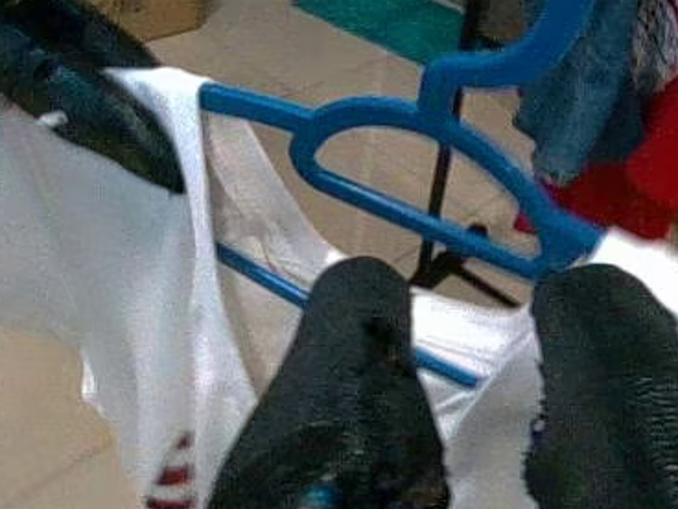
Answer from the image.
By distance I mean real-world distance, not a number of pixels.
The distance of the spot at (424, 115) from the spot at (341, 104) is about 23 millimeters.
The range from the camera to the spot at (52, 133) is 245 millimeters.
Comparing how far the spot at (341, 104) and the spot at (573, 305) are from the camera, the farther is the spot at (341, 104).
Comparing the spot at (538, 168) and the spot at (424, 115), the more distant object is the spot at (538, 168).
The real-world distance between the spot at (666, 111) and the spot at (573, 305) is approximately 683 millimeters.
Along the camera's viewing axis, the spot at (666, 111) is 687 millimeters out.
